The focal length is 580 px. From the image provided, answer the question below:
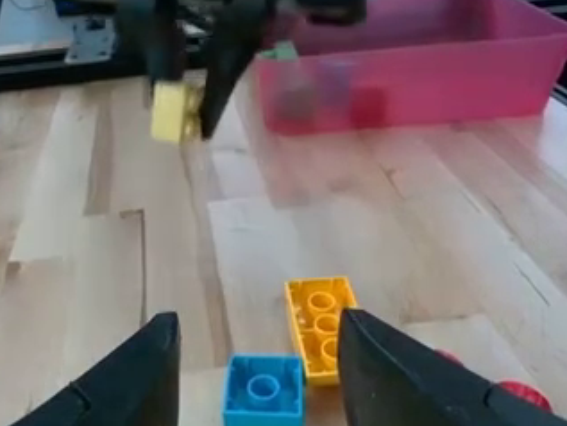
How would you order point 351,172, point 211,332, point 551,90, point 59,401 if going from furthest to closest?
point 551,90 → point 351,172 → point 211,332 → point 59,401

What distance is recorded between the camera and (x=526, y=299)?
0.320 metres

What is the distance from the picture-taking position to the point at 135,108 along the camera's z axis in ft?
1.796

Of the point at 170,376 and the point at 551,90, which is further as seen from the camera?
the point at 551,90

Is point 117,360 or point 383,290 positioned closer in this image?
point 117,360

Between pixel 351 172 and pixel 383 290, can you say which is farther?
pixel 351 172

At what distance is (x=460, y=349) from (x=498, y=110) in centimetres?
27.8

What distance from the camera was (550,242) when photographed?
1.192 feet

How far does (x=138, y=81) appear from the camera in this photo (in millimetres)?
607

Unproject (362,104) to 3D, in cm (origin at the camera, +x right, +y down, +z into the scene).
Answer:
(6.2, -8.7, 48.3)

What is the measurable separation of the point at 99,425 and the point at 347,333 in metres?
0.051

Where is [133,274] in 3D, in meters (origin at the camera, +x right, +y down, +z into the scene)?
(-0.089, 0.037, 0.336)

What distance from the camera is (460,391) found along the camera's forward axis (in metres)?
0.075

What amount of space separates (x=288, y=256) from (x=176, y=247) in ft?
0.232

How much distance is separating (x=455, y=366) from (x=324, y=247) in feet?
0.901

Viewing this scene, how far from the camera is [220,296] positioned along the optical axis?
1.052 ft

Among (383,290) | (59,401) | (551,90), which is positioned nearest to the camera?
(59,401)

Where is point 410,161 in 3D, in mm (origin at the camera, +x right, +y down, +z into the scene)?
(93, -38, 450)

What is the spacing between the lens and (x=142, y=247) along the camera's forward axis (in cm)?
35.9

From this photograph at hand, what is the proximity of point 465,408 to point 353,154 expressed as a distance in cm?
39.7

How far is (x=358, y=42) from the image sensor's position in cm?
63.1

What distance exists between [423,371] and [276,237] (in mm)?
287

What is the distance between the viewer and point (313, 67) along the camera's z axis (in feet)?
1.507
